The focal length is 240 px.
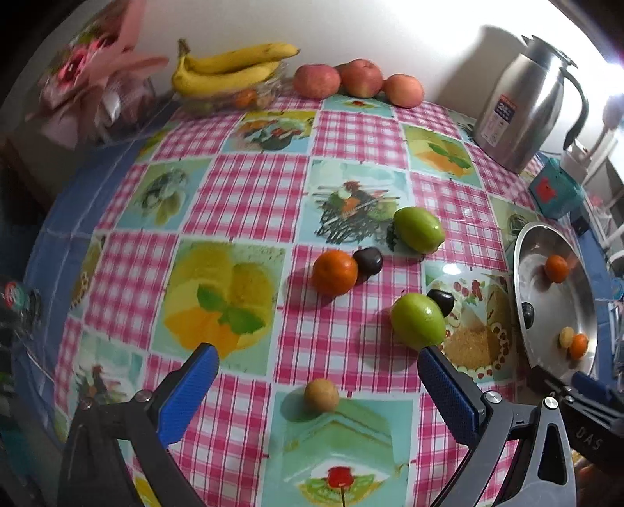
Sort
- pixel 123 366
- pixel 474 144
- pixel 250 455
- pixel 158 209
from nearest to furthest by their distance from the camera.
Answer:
1. pixel 250 455
2. pixel 123 366
3. pixel 158 209
4. pixel 474 144

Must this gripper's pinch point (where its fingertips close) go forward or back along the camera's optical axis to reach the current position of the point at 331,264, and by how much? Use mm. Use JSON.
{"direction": "forward", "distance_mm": 53}

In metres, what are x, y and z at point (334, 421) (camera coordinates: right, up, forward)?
(0.014, -0.116, 0.164)

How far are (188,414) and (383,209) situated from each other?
243mm

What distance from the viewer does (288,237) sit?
0.226 metres

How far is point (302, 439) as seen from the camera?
15.6 centimetres

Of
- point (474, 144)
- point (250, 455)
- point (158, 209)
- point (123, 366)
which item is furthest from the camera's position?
point (474, 144)

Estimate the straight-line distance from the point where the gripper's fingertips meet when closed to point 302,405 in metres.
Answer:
0.079

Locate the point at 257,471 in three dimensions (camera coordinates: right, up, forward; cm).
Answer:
(-4.7, -15.8, 14.0)

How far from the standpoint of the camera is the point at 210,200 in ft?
0.800

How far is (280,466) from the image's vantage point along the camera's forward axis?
144 millimetres

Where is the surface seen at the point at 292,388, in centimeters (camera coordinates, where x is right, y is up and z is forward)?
(-1.9, -9.0, 17.5)

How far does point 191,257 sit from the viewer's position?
8.50 inches

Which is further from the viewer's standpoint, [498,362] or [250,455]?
[498,362]

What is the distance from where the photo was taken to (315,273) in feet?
0.620

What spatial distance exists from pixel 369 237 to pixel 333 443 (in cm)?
18.8

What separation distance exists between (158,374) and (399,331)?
0.700 ft

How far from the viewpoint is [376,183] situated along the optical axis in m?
0.257

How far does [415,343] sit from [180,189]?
0.994 feet

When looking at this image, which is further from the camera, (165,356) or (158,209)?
(158,209)

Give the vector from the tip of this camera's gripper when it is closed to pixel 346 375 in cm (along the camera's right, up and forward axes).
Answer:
(2.4, -4.6, 4.9)

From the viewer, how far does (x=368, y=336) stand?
0.631 feet

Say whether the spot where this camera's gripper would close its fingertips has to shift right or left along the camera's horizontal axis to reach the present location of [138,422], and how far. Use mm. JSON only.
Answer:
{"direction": "left", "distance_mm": 56}

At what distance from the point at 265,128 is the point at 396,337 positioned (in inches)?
12.31

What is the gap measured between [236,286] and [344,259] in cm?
9.8

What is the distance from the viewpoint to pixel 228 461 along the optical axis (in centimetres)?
14.2

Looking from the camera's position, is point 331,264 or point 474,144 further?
point 474,144
